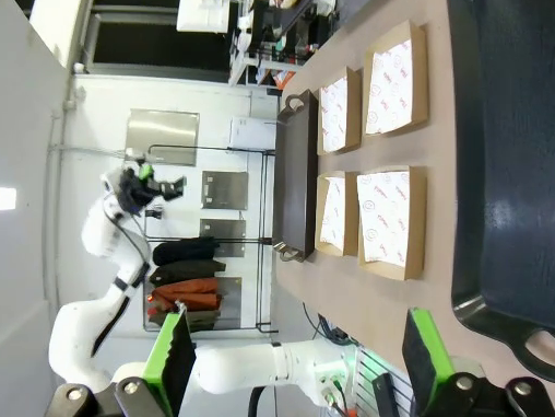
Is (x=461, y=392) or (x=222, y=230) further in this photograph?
(x=222, y=230)

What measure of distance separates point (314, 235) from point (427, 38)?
499mm

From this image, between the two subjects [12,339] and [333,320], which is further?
[12,339]

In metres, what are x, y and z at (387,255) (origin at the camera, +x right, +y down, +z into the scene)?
(0.151, 0.065, 0.530)

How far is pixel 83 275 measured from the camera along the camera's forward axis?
3.827 meters

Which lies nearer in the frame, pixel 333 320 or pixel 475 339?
pixel 475 339

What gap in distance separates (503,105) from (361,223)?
29.9cm

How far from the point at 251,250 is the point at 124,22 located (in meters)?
3.043

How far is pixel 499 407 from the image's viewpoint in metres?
0.083

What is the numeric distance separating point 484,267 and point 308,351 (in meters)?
0.693

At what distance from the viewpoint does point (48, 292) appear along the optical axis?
3443mm

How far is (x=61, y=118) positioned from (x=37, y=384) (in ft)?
8.765

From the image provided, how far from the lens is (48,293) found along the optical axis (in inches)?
135.51

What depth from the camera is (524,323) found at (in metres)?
0.302

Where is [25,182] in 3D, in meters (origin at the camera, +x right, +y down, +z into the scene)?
(-2.158, -0.224, 2.920)

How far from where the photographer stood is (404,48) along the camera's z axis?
0.492 m

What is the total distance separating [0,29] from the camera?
207.3 cm

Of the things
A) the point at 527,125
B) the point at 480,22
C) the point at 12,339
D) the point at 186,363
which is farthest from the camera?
the point at 12,339

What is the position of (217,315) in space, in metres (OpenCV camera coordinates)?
(-0.644, 1.150, 4.133)

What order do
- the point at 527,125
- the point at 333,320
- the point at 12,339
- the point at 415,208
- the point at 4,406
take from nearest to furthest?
the point at 527,125 → the point at 415,208 → the point at 333,320 → the point at 4,406 → the point at 12,339

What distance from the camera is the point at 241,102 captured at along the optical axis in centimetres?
432.8

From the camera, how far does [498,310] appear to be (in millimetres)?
339

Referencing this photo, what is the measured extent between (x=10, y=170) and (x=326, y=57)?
2.831 metres
